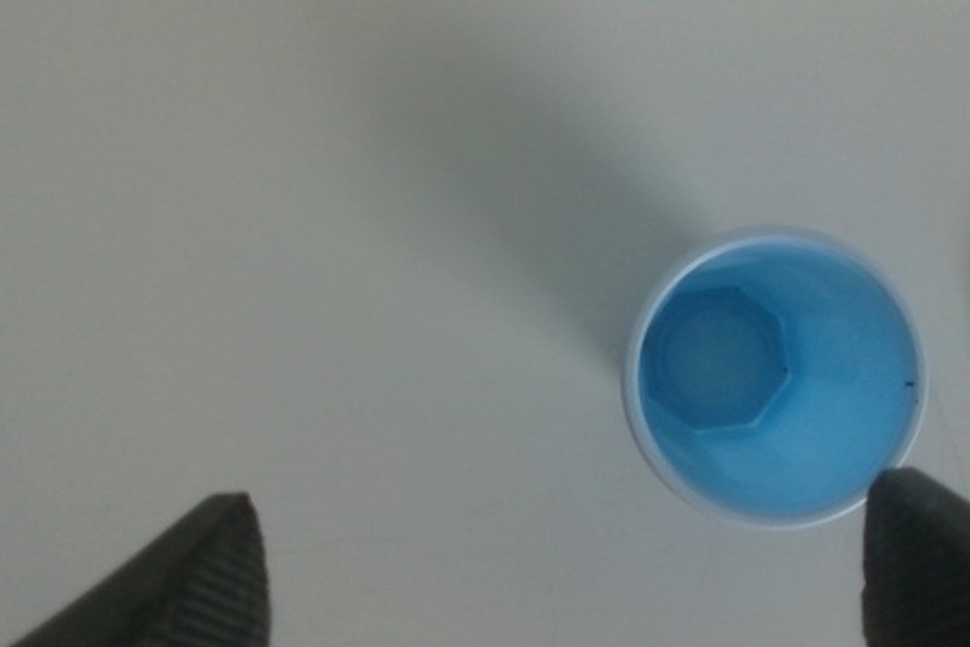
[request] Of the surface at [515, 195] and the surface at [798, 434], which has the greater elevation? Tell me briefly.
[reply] It's the surface at [798, 434].
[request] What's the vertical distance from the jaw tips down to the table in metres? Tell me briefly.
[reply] The drop is 0.194 metres.
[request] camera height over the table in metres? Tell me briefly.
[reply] The camera is at 0.315 metres.
